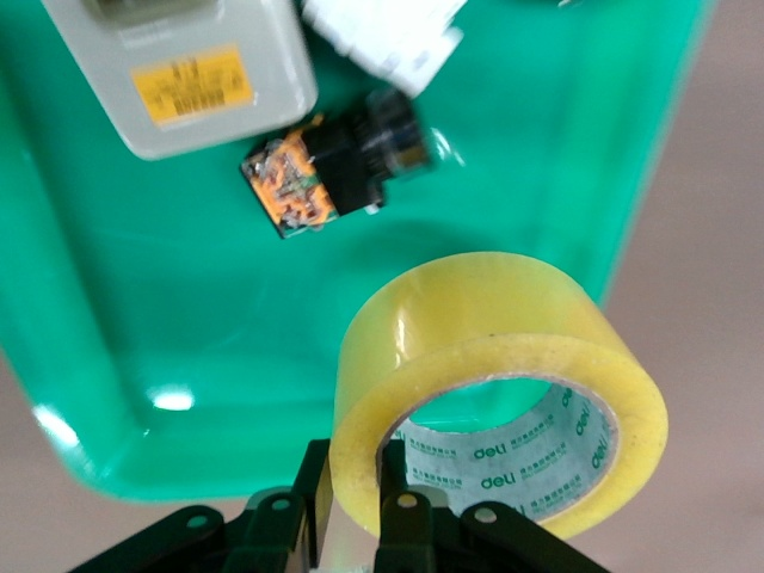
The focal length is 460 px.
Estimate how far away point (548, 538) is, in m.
0.100
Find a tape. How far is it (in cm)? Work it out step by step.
Pixel: (470, 319)
Edges: (337, 391), (661, 397)
Size in pixels = √((661 − 337)² + (397 − 391)²) = 324 px
Real size ≈ 9.9 cm
Depth = focal length × real size ÷ size in pixels = 460 × 9.9 ÷ 324 = 14.1 cm
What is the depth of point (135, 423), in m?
0.264
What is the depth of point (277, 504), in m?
0.117
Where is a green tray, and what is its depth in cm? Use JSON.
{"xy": [171, 333], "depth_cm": 23.4}
